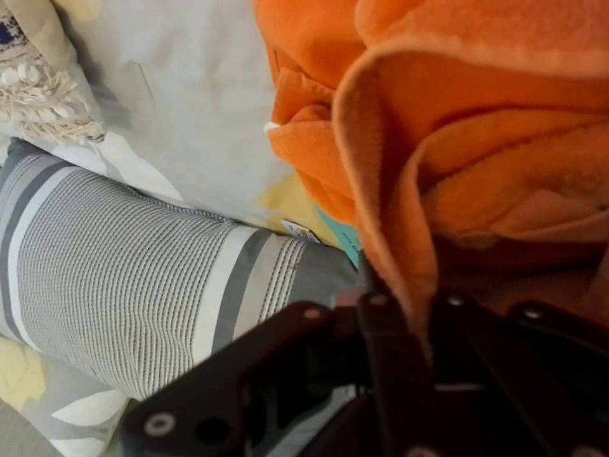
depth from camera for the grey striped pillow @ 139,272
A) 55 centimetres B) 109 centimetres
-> A
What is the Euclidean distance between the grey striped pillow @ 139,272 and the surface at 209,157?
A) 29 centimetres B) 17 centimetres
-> B
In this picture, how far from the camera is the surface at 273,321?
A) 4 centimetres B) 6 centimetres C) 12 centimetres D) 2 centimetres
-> C
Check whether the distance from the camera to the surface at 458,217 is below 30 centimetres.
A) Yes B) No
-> A
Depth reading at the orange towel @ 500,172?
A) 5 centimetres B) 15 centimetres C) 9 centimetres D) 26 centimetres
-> B
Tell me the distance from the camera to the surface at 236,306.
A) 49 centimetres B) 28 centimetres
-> A
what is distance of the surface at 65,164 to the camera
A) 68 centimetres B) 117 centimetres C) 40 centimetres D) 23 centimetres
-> A
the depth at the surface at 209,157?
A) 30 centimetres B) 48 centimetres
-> B
